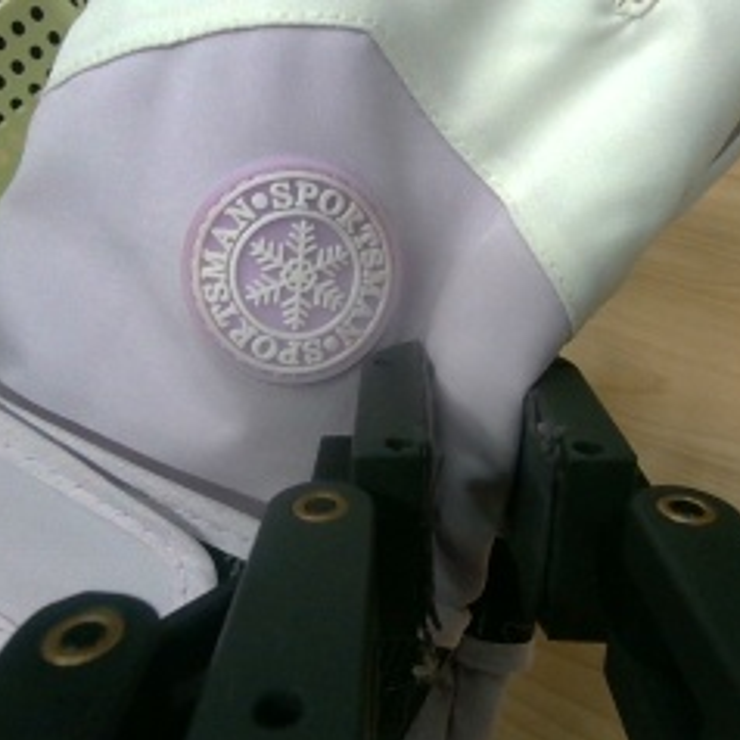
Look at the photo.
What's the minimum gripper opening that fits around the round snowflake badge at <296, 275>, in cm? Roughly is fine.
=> 3cm
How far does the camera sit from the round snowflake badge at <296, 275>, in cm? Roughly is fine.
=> 9cm
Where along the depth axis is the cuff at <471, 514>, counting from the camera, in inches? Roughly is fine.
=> 4in
